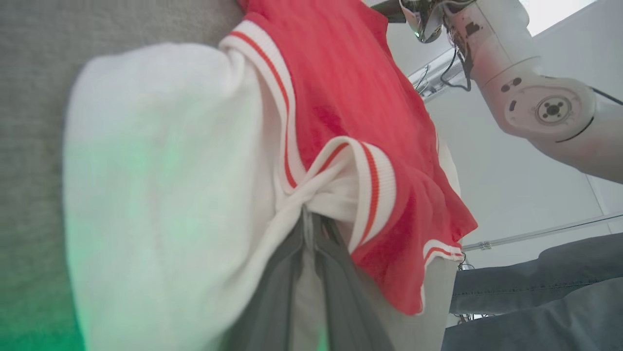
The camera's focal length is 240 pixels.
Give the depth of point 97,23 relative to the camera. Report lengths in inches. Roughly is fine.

Measured from the camera, point 97,23 is 3 inches away.

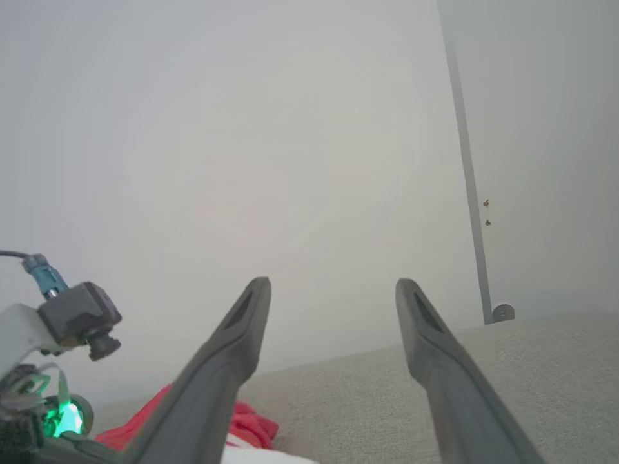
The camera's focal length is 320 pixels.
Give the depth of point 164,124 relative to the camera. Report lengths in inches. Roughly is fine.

Measured from the camera, point 164,124 is 21 inches away.

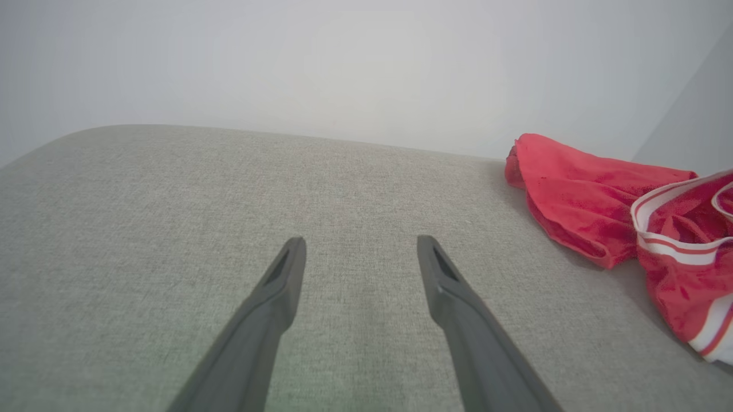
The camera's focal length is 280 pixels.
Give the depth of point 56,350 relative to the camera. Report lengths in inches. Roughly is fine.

Measured from the camera, point 56,350 is 5 inches away.

